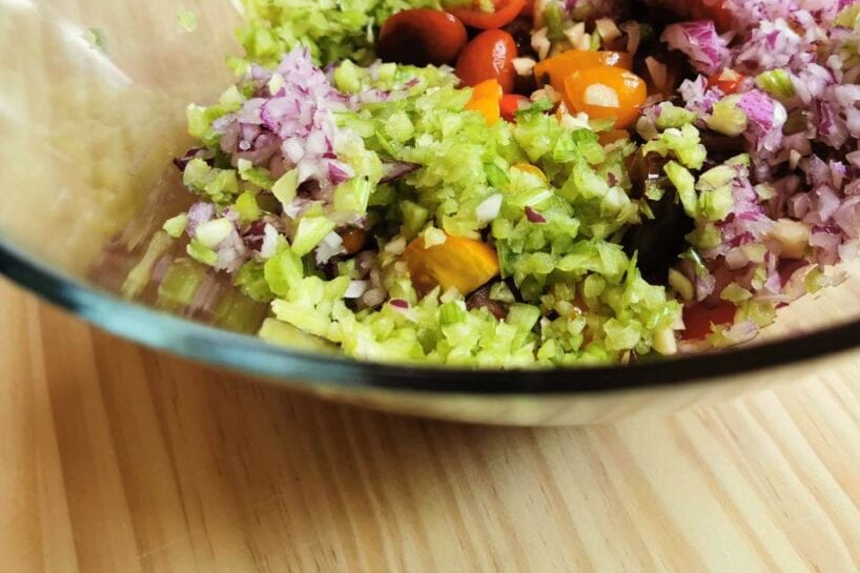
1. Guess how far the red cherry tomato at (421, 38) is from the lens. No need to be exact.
321 millimetres
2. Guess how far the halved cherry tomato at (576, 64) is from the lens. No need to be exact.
309 millimetres
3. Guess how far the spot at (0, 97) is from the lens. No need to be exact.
269 millimetres
